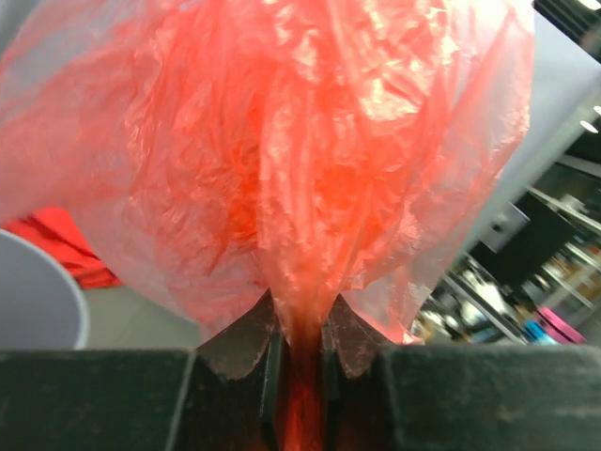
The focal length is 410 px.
### the trash bag seen at (296, 207) less than 1 inch from the end effector fingertips
Write 1 for yes and 0 for no.
0

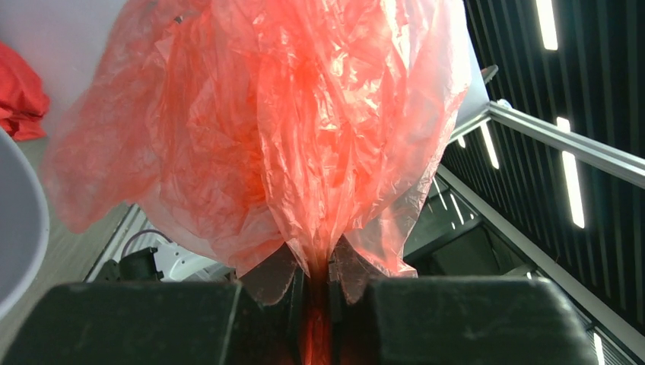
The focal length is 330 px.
### the light grey trash bin seen at (23, 203) less than 6 inches from the end effector fingertips
Write 1 for yes and 0 for no.
0

